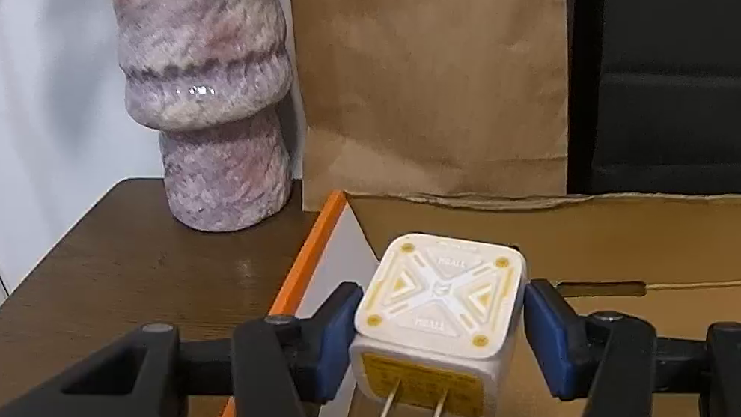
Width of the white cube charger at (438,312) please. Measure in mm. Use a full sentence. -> In reality, the white cube charger at (438,312) is 39 millimetres wide.
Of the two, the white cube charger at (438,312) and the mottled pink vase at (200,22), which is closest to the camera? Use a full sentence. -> The white cube charger at (438,312) and the mottled pink vase at (200,22) differ in depth, and the closer of them is the white cube charger.
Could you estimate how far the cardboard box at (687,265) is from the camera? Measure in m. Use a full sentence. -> The camera sees the cardboard box at (687,265) at a depth of 0.339 metres.
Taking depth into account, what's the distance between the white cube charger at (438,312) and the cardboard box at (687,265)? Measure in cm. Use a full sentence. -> Going straight from the white cube charger at (438,312) to the cardboard box at (687,265) covers 26.3 centimetres.
